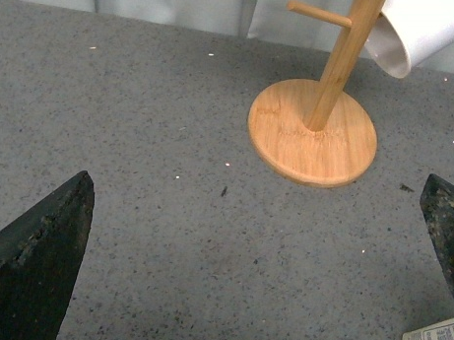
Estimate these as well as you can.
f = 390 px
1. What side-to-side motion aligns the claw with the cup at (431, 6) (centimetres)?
14.5 cm to the right
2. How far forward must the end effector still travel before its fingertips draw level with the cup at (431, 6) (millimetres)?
around 206 mm
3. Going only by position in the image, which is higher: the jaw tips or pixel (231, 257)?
the jaw tips
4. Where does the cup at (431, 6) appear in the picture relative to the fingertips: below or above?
above
